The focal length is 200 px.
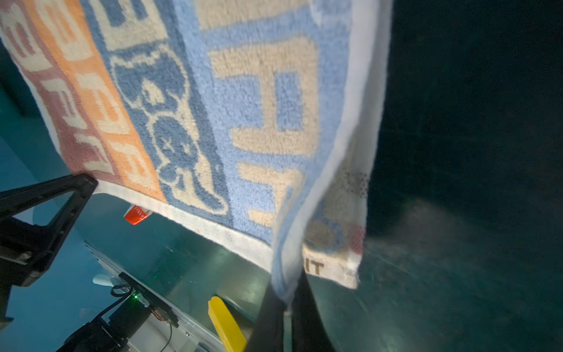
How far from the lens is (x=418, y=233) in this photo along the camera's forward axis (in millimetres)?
75

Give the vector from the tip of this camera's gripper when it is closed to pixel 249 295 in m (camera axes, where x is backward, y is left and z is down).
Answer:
(-0.084, 0.028, 0.060)

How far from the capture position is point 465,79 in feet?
0.163

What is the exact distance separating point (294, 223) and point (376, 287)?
59 mm

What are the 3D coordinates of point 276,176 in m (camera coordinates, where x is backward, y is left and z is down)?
(-0.081, 0.002, 0.004)

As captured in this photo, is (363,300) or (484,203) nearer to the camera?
(484,203)

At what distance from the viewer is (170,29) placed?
0.073 m

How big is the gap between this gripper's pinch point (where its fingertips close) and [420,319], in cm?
7.0

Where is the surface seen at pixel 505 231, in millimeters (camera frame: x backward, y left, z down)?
(-61, -69, 19)

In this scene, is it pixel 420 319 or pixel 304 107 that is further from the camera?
pixel 420 319

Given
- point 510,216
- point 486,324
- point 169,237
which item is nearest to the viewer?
point 510,216

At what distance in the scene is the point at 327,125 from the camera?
64mm

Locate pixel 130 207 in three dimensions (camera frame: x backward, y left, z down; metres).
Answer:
(-0.182, 0.139, 0.036)

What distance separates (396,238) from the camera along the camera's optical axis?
0.263 ft

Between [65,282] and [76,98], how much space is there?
748mm

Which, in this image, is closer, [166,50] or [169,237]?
[166,50]

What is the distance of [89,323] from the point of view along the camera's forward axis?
396 millimetres

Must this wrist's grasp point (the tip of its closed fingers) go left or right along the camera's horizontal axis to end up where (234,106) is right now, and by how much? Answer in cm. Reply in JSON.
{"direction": "left", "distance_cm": 1.7}

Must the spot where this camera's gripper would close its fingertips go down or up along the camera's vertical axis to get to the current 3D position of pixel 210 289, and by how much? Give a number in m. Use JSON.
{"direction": "down", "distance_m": 0.081}

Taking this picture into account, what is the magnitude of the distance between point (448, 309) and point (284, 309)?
0.074 m

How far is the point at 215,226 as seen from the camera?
11.9 cm

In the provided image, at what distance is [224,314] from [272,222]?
0.186 m

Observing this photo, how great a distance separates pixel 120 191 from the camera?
164 millimetres

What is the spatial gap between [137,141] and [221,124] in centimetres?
7.3

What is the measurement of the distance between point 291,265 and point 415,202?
0.050m

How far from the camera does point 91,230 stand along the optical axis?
0.425 meters

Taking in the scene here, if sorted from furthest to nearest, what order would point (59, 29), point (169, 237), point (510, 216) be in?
point (169, 237) > point (59, 29) > point (510, 216)
